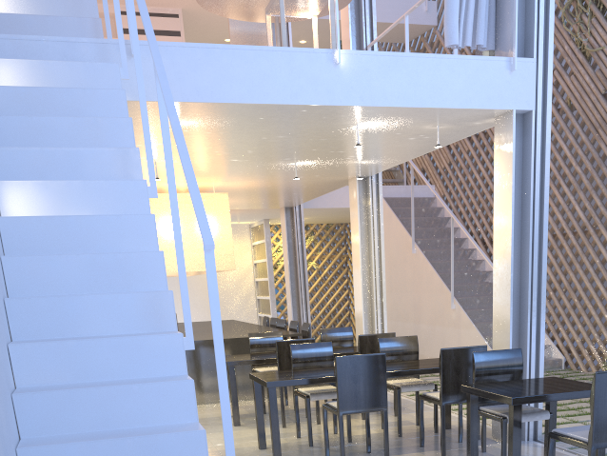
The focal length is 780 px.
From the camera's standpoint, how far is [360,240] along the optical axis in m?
4.98

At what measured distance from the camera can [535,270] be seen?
10.5 feet

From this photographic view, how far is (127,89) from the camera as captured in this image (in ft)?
9.40

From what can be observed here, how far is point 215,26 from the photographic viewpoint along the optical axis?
286 inches

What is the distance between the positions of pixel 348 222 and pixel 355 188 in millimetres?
3879

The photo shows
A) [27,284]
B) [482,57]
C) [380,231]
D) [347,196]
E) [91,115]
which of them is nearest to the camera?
[27,284]

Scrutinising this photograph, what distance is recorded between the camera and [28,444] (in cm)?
157

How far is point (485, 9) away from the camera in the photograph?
10.8ft

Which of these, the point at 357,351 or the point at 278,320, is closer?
the point at 357,351

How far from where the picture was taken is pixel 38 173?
2.34m

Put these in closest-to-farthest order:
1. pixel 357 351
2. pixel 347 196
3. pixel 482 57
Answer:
pixel 482 57 → pixel 357 351 → pixel 347 196

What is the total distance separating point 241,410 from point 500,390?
2.26m

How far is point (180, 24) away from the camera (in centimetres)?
682

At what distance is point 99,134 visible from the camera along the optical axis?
2501 mm

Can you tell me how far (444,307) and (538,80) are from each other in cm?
300

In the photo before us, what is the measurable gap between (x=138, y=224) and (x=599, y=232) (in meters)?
3.97

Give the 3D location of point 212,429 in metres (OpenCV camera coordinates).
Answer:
(-0.46, 0.93, 3.85)

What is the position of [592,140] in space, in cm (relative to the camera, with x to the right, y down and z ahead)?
(186, -54, 553)

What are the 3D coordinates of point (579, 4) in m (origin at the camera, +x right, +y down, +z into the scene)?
(1.71, -1.28, 5.61)

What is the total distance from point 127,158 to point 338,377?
990 mm

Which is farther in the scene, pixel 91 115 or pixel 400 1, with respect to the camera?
pixel 400 1

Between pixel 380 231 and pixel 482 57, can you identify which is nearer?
pixel 482 57

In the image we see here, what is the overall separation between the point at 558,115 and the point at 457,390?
329cm
